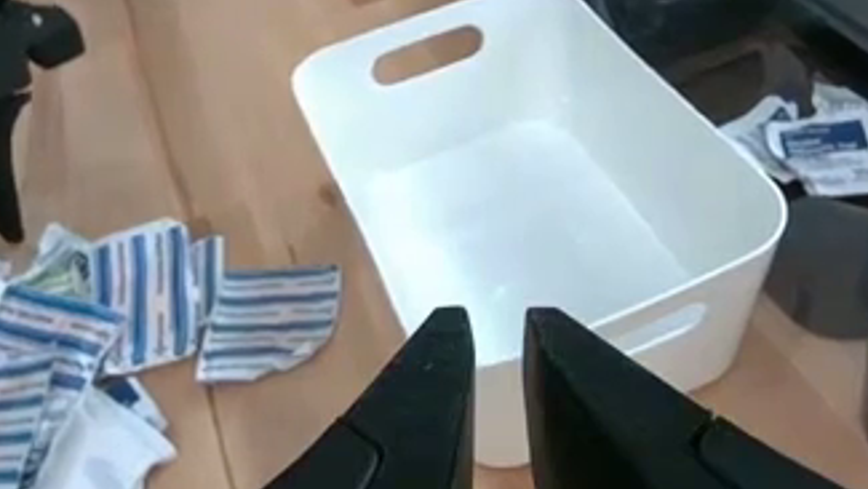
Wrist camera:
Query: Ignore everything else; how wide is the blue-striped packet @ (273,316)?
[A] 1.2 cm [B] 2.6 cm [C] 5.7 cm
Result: [C] 5.7 cm
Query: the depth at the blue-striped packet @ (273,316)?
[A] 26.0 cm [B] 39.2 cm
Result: [B] 39.2 cm
